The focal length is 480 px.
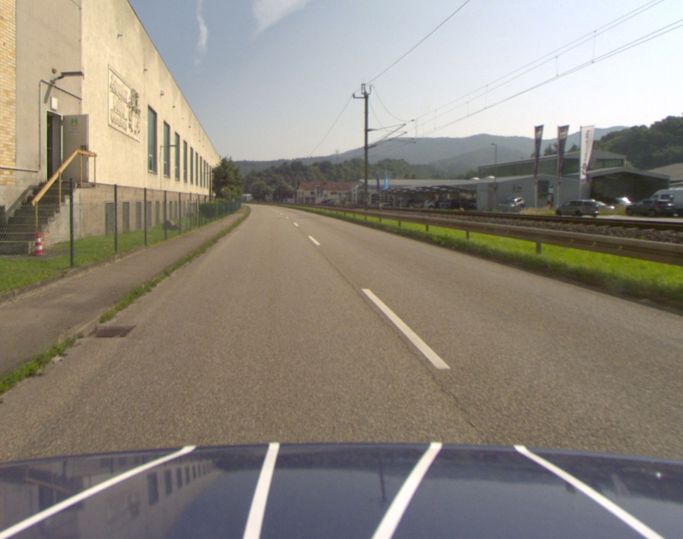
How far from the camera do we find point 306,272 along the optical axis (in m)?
10.9

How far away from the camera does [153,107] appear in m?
26.8

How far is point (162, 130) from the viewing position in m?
30.1

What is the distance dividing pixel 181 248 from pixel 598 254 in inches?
455

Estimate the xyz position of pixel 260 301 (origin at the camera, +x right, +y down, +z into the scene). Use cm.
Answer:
(-142, 52, 796)

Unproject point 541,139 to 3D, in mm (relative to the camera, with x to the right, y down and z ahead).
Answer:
(19215, -13090, 49345)

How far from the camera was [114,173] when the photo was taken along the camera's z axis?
62.3 ft

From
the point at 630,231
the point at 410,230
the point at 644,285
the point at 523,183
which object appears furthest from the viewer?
the point at 523,183

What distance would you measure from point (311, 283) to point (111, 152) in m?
13.8

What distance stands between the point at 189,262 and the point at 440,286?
6.32 metres

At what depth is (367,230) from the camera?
24.1 meters

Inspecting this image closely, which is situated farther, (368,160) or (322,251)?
(368,160)

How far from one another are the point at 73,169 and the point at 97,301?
7284 mm

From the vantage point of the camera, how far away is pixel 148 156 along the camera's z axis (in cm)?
2593

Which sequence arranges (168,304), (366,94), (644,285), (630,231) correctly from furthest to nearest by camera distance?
1. (366,94)
2. (630,231)
3. (644,285)
4. (168,304)

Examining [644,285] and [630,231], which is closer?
[644,285]

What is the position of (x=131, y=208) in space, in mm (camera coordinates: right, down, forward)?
(-10401, -2952, 22055)

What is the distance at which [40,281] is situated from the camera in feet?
26.2

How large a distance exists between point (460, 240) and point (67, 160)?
1243 cm

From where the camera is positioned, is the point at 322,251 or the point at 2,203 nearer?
the point at 2,203

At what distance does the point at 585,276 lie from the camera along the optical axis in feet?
30.3

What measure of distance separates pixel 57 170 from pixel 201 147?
46.3 m

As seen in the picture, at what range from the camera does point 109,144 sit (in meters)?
18.1
